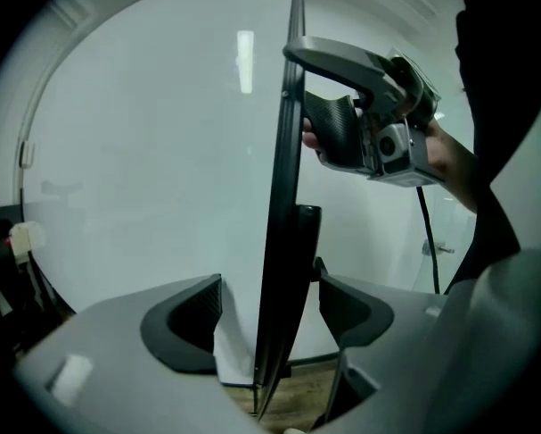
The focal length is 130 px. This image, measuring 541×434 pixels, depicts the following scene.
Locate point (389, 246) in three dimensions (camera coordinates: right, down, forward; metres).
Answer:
(0.436, 0.114, 0.396)

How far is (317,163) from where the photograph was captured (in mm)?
315

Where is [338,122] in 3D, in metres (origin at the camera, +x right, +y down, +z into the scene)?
(0.077, -0.106, 0.123)

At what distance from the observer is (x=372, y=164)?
0.121 meters

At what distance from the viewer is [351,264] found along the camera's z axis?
0.381m

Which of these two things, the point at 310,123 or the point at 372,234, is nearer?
the point at 310,123

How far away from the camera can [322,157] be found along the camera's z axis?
0.142 meters

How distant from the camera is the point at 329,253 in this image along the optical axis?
14.04 inches

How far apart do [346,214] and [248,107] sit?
379mm

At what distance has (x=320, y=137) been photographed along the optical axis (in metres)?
0.134

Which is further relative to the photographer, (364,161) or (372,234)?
(372,234)

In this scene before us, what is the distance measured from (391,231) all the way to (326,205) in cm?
30.7

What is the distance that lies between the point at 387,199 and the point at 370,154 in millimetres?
372

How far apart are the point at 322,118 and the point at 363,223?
35.2 centimetres

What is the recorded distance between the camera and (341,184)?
335mm

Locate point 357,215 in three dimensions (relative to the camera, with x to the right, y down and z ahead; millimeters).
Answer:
(258, -3, 357)

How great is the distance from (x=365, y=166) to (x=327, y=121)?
67 mm

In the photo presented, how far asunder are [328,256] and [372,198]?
226 mm

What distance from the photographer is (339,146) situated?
0.426 feet

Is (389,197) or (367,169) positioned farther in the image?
(389,197)

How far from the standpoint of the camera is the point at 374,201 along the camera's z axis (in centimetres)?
35.5
